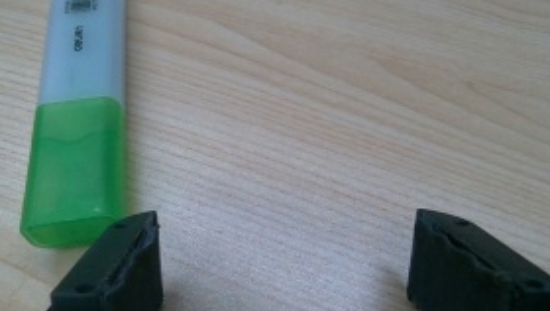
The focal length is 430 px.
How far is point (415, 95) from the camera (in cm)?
14.4
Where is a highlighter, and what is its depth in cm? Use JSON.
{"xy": [73, 193], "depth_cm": 10.4}
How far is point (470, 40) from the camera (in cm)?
15.8
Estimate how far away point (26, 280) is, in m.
0.11
